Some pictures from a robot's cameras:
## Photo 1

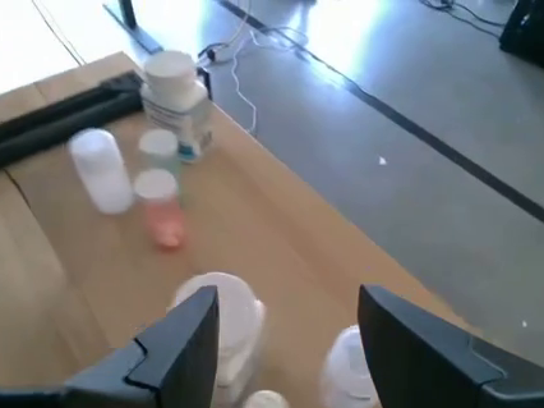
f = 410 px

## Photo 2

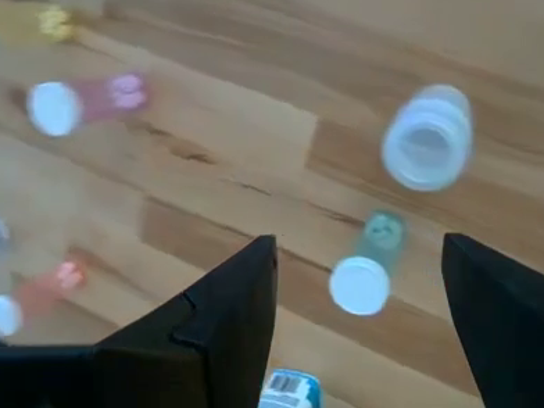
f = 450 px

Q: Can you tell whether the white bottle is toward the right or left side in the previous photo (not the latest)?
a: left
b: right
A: a
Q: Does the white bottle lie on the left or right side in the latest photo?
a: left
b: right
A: b
